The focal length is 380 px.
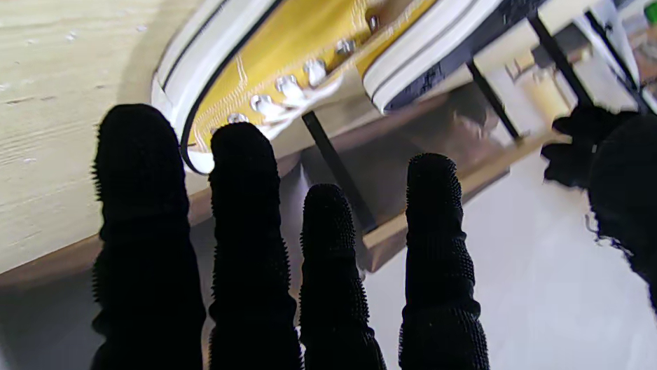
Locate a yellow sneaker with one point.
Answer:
(340, 21)

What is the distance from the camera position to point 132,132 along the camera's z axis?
0.075 m

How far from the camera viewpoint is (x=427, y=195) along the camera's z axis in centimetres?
11.4

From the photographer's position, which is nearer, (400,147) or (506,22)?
(506,22)

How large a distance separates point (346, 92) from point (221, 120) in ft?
0.830

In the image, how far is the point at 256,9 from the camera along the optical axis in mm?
161

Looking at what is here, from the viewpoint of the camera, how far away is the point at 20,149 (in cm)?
20.8

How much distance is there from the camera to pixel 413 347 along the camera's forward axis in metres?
0.100

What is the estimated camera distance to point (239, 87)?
0.613 ft

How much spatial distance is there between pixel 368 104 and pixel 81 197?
37.2cm

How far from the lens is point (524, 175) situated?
2.634ft

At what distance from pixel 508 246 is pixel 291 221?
1.387 feet

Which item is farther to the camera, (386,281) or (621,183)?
(386,281)

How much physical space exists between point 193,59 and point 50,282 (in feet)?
1.236

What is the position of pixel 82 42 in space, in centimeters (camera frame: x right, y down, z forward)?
(-10.7, -6.2, 16.1)

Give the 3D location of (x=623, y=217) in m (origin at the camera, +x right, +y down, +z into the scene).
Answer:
(0.051, 0.006, 0.067)

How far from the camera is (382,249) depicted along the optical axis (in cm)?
59.9

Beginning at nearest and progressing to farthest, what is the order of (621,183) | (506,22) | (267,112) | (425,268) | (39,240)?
(621,183) → (425,268) → (267,112) → (506,22) → (39,240)
